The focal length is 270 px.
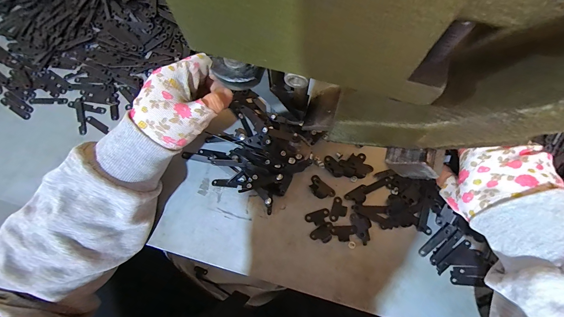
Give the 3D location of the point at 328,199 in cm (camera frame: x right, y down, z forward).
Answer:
(5.5, 4.9, 31.8)

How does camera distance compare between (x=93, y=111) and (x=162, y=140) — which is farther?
(x=93, y=111)

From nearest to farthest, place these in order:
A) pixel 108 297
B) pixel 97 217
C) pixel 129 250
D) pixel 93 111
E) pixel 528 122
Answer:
pixel 528 122
pixel 97 217
pixel 129 250
pixel 93 111
pixel 108 297

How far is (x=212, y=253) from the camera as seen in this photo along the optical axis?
30.4 centimetres

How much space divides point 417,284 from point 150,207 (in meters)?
0.307

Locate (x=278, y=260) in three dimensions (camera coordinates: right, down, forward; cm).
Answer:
(-0.4, 11.5, 29.9)

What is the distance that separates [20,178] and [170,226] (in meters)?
0.203

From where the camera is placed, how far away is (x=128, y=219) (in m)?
0.263

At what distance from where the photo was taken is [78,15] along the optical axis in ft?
1.243

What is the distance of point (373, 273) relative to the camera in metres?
0.294

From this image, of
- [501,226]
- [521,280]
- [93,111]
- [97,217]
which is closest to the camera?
[521,280]

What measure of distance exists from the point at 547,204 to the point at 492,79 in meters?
0.182

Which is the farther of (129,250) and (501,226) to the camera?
(129,250)

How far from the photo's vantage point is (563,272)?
17.9 centimetres

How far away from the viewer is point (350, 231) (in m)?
0.305

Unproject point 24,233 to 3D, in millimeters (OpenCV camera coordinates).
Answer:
(-236, 69, 244)

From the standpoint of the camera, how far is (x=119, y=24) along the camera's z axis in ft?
1.210

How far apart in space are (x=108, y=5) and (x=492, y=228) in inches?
20.89

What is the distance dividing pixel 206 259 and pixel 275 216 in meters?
0.091

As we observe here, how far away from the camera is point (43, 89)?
0.360 metres

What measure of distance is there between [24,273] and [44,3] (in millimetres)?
375

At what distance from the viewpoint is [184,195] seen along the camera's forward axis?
319mm

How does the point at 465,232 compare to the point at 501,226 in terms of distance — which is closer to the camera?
the point at 501,226
